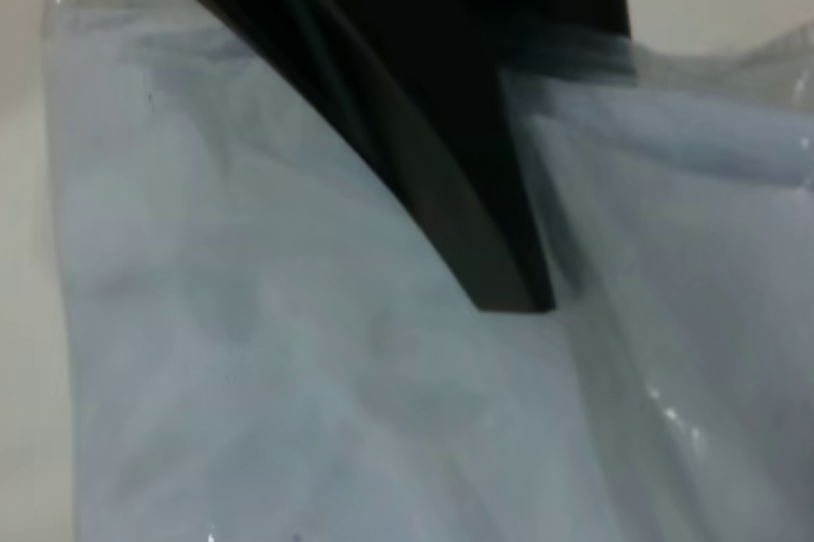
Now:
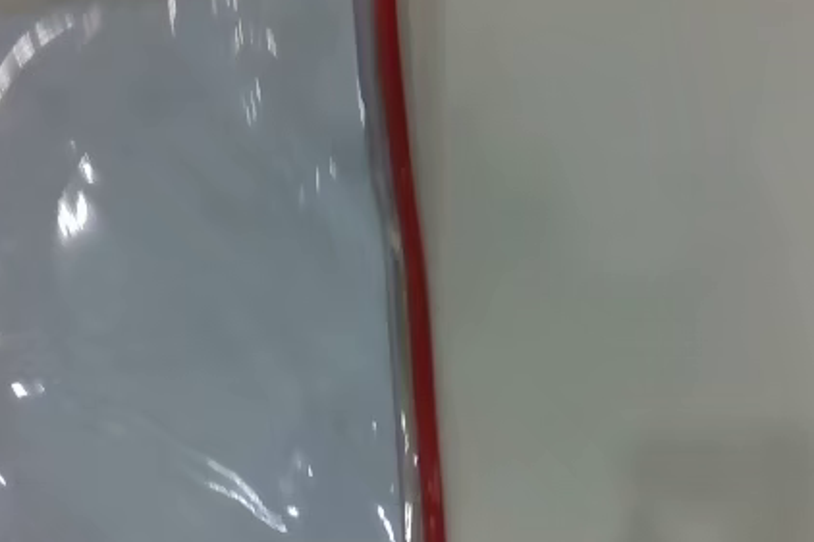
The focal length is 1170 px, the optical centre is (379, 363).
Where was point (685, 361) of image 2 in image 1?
out of view
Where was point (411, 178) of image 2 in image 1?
out of view
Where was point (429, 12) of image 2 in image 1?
out of view
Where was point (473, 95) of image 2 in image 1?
out of view
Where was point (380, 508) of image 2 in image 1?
out of view
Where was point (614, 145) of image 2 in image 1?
out of view
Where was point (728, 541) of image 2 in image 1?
out of view
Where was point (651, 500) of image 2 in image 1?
out of view
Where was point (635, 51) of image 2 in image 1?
out of view
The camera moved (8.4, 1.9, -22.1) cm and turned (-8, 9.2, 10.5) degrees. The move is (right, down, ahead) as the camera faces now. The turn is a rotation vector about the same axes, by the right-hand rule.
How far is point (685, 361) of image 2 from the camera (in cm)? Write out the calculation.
Match in image 1: out of view, so can't triangulate
Depth ≈ 48.5 cm
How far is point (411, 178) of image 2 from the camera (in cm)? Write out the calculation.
Match in image 1: out of view, so can't triangulate
Depth ≈ 50.7 cm
